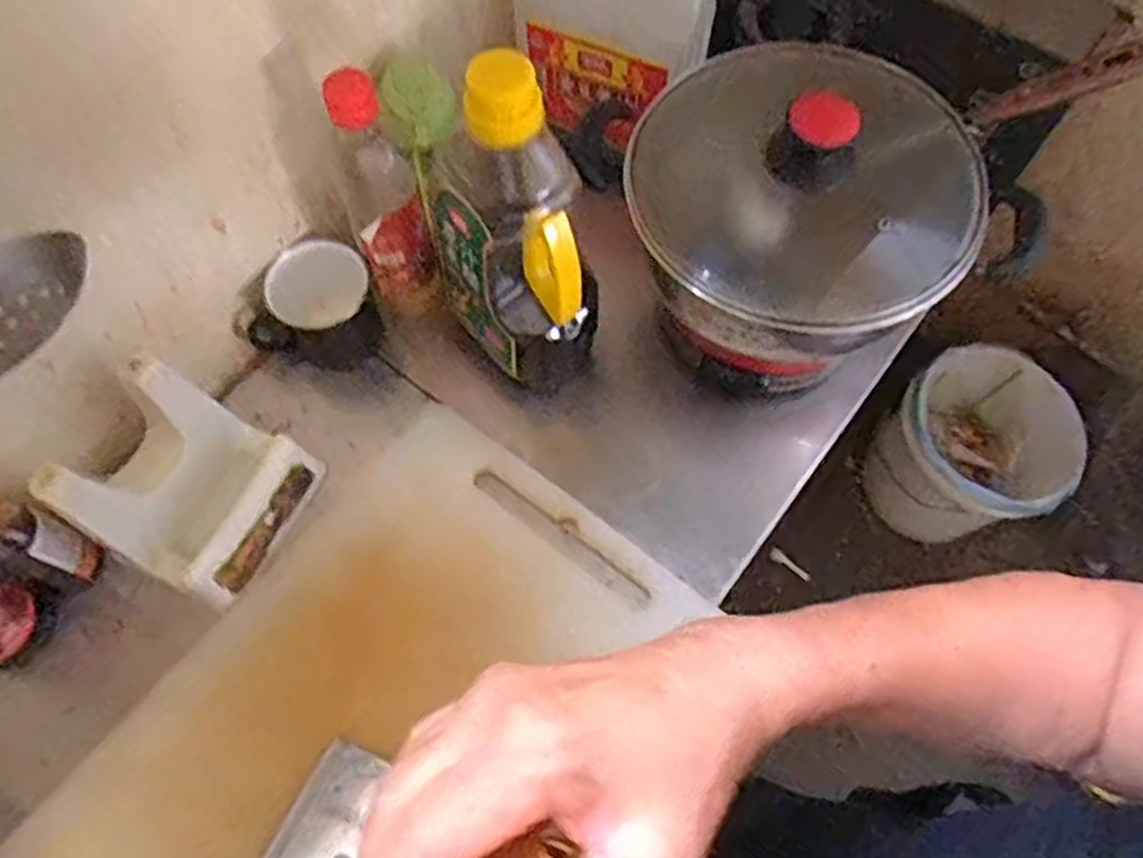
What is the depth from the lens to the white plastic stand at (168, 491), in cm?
59.0
